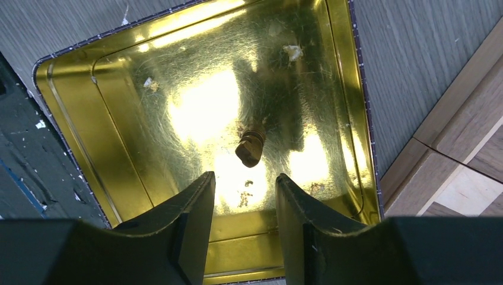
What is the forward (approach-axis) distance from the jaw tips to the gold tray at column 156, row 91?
2.6 inches
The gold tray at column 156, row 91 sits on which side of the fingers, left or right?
Left
